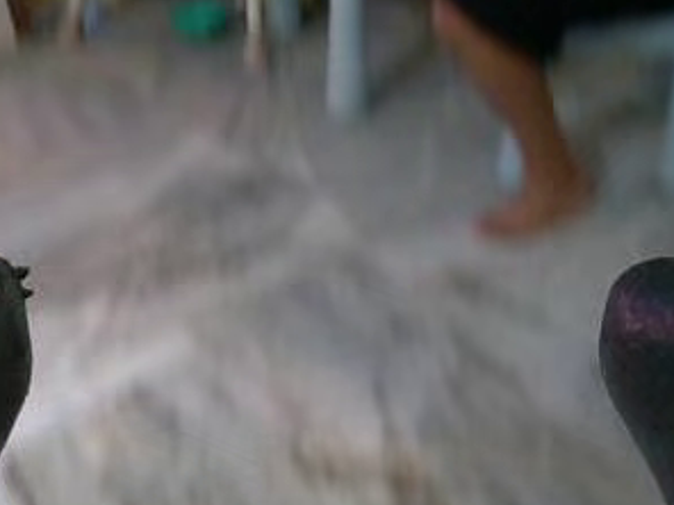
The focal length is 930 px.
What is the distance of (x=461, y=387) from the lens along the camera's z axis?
1.19 m

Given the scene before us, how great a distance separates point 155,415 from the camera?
1.17m

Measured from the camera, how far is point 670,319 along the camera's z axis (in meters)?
0.09

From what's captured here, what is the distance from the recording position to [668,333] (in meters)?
0.09

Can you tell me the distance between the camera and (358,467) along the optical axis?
3.586ft

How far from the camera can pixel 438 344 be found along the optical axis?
1258 millimetres

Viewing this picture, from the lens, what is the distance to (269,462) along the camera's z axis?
110.4cm

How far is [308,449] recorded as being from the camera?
1118 mm
